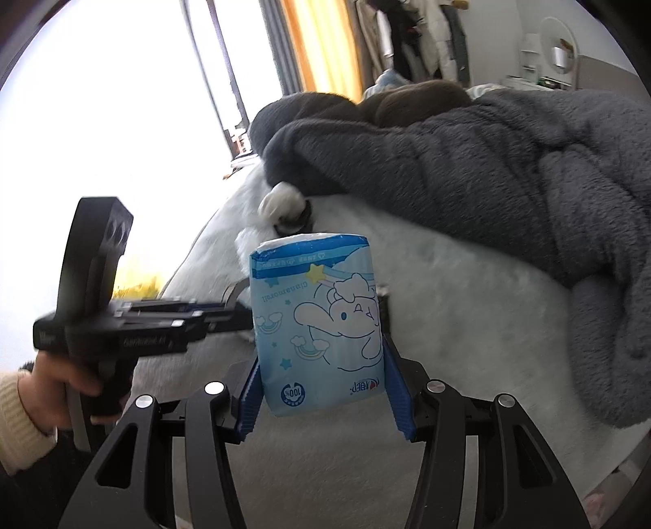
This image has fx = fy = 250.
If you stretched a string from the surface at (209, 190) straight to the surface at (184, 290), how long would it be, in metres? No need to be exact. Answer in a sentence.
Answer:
The distance from the surface at (209, 190) to the surface at (184, 290) is 1.91 m.
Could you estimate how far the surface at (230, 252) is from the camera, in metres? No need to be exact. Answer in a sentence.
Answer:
Seen from the camera, the surface at (230, 252) lies at a depth of 0.31 m.
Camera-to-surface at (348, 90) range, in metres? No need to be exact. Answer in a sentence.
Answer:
The surface at (348, 90) lies at roughly 1.55 m from the camera.
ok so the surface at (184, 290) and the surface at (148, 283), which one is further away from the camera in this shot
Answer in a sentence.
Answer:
From the camera's viewpoint, the farther of the surface at (184, 290) and the surface at (148, 283) is the surface at (148, 283).
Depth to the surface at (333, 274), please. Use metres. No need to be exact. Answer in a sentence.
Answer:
Measured from the camera, the surface at (333, 274) is 0.10 m away.
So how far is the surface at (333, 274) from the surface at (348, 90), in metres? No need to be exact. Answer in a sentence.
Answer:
Measured point to point, the surface at (333, 274) and the surface at (348, 90) are 2.03 m apart.
